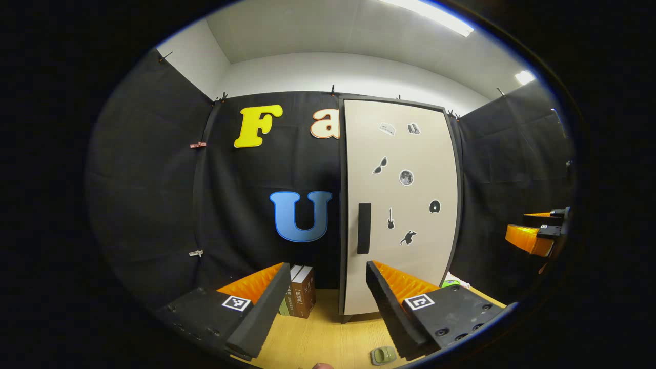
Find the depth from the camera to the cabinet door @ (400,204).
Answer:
It's about 16.0 in away.
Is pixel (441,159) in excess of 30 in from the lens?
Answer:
no
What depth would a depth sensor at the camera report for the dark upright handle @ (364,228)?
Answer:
Its depth is about 15.4 in.
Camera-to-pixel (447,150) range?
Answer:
15.9 in from the camera.
